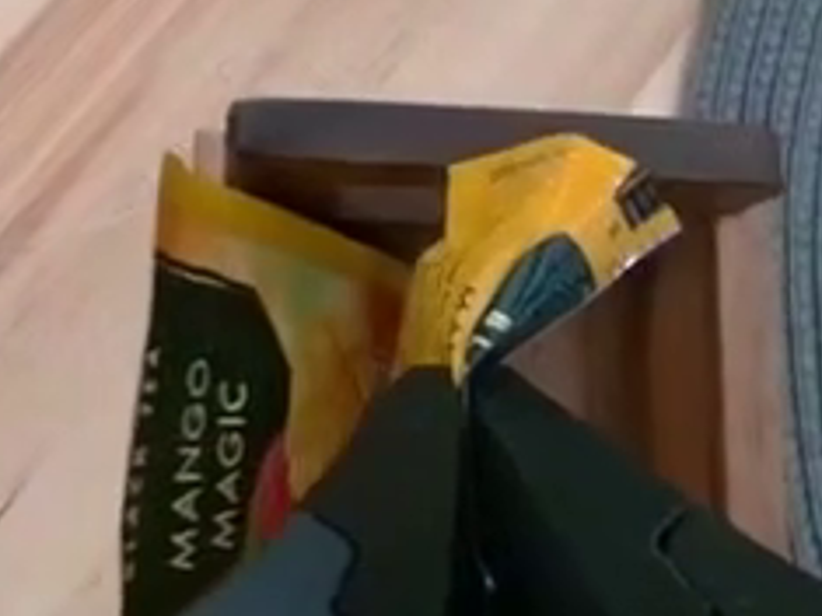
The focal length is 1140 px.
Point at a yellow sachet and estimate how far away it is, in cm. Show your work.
Location: (536, 236)
Opposite edges: (404, 307), (634, 161)
Apparent span = √((634 - 404)² + (307 - 161)²) = 272 px
True span ≈ 2.6 cm
Distance = focal length · true span / apparent span = 1140 · 2.6 / 272 = 10.9 cm
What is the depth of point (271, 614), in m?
0.061
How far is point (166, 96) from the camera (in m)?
0.196
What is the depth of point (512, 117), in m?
0.137
